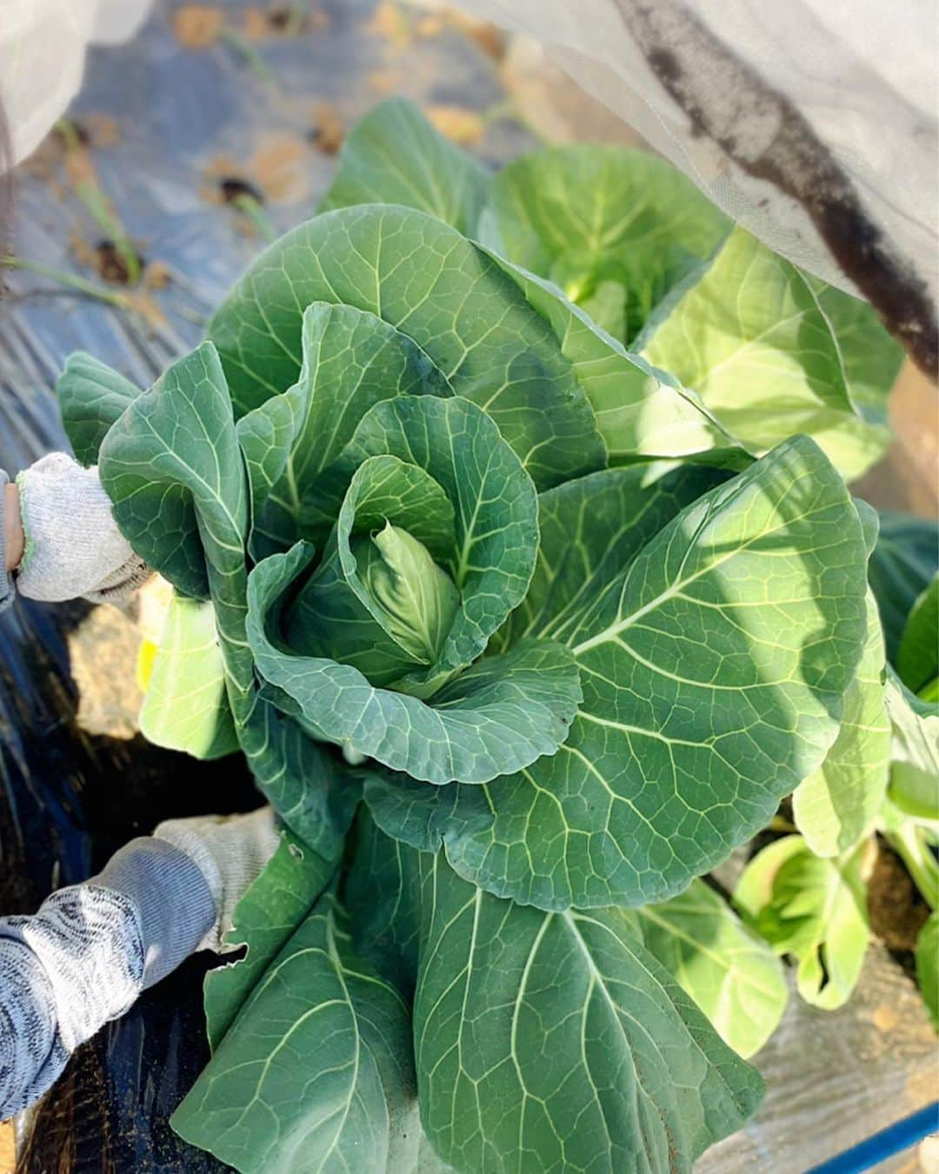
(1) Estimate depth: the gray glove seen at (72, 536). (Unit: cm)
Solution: ~87.7 centimetres
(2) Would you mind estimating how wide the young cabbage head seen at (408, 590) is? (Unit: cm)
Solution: ~4.4 centimetres
